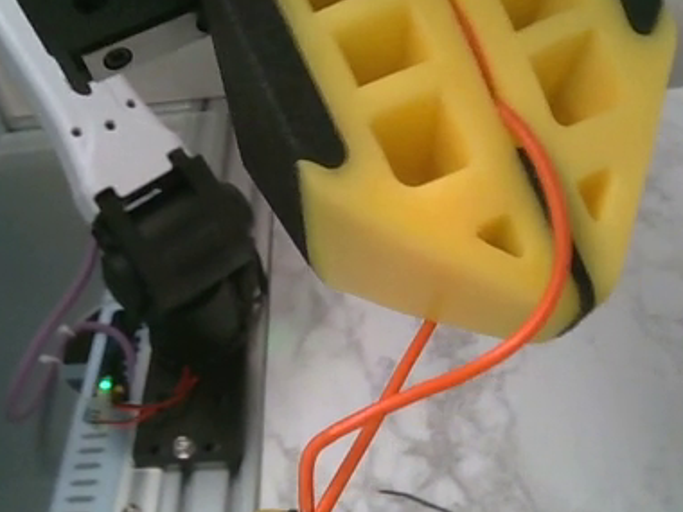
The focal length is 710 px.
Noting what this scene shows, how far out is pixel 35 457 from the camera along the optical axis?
0.450 metres

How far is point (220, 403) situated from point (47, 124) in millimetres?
200

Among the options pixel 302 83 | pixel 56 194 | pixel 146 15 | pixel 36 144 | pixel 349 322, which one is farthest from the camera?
pixel 36 144

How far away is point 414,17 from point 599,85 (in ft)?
0.086

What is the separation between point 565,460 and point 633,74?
1.196 ft

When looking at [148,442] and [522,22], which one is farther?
[148,442]

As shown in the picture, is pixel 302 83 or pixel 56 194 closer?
pixel 302 83

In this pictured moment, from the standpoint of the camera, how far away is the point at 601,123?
0.091m

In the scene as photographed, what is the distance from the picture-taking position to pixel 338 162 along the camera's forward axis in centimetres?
8.5

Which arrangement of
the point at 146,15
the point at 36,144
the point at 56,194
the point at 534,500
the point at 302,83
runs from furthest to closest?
the point at 36,144 > the point at 56,194 > the point at 534,500 > the point at 146,15 > the point at 302,83

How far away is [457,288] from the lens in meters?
0.093

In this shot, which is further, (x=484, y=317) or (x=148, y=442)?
(x=148, y=442)

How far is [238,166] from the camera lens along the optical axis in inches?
25.14

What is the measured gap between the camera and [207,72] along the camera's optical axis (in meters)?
0.700

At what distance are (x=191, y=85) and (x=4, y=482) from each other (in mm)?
423

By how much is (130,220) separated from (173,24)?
267 mm

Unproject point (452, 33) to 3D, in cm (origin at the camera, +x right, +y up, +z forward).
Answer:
(1.3, 2.7, 8.9)

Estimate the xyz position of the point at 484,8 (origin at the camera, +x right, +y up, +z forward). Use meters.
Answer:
(0.017, 0.030, 0.089)

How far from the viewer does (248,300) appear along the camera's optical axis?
0.503m

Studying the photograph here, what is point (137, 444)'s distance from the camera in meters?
0.436

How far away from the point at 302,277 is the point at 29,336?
0.700 ft

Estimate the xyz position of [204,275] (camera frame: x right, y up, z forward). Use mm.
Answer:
(-78, -11, 398)

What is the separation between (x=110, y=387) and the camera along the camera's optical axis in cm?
46.5
